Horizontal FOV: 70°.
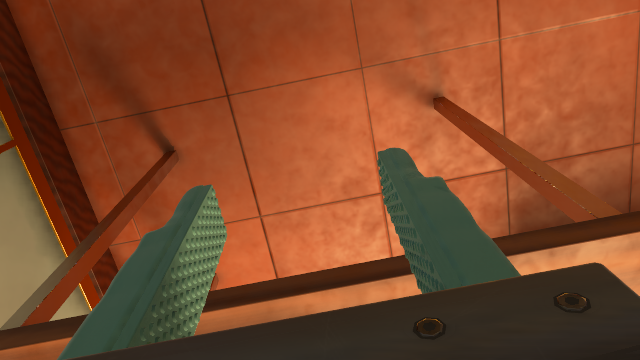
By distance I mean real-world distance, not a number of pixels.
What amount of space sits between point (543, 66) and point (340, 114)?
54.8 cm

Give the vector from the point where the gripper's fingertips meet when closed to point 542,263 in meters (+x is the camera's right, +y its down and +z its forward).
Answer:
(0.242, 0.082, 0.295)

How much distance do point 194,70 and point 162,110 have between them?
0.14m

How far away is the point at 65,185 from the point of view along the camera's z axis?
1.20 metres

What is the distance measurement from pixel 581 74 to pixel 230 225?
1.05m

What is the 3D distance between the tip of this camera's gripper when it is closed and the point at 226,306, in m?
0.34

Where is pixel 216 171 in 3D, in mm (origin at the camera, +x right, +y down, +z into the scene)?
(-290, -24, 1277)

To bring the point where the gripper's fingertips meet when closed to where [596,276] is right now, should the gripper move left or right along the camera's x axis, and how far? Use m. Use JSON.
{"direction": "right", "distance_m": 0.050}

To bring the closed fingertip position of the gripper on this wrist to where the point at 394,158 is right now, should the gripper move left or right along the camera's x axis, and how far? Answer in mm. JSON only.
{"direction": "right", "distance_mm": 35}

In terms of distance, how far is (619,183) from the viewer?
4.360 ft

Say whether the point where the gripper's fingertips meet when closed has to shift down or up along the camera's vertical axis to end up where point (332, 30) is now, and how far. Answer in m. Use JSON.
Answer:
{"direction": "up", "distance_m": 0.384}

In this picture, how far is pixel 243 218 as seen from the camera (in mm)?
1331

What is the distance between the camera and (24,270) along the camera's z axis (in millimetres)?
1072

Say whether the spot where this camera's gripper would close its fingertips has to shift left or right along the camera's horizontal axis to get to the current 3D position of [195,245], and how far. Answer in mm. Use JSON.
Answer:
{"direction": "left", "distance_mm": 32}

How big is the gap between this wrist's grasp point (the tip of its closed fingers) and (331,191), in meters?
1.12

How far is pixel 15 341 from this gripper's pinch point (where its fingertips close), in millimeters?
493

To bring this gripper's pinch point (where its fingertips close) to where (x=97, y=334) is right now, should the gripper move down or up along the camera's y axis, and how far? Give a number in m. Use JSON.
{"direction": "down", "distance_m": 0.028}

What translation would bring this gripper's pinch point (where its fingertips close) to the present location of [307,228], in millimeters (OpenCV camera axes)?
(-29, 138, 1164)

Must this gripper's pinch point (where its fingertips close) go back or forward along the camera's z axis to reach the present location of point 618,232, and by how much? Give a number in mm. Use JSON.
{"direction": "forward", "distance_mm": 289}

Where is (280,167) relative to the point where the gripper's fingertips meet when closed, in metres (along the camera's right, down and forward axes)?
(-0.103, -0.041, 1.093)
